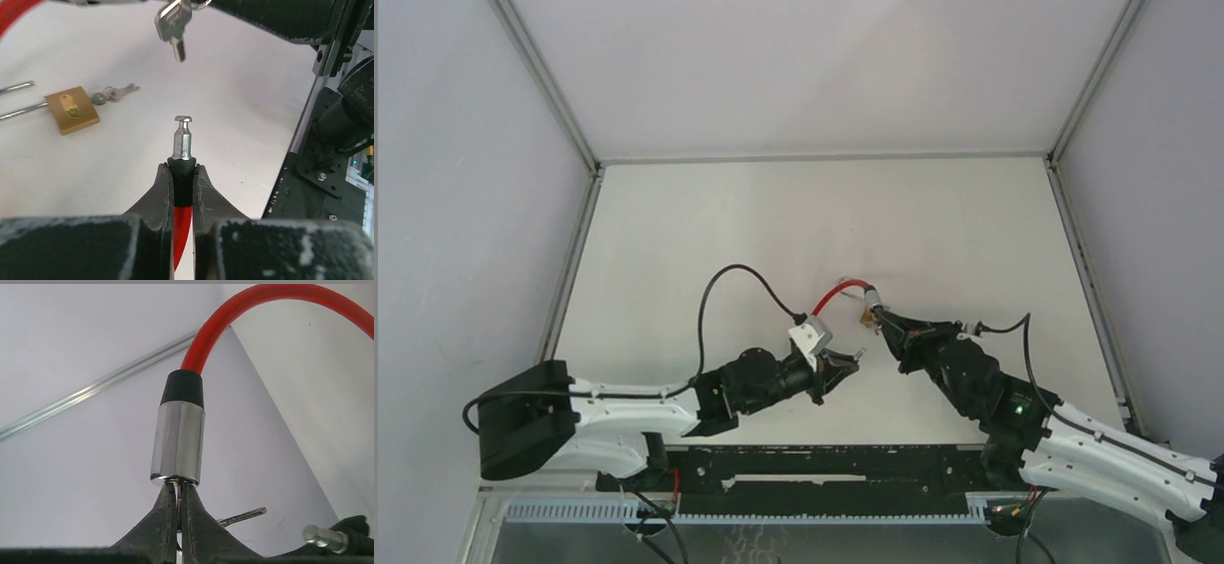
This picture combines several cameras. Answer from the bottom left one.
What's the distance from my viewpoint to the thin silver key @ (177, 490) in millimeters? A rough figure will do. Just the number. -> 131
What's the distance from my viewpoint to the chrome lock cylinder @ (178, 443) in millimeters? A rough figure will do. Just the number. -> 141
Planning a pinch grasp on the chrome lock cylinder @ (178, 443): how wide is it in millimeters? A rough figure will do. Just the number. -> 23
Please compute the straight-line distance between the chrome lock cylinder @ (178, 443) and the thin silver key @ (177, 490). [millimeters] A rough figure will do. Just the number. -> 23
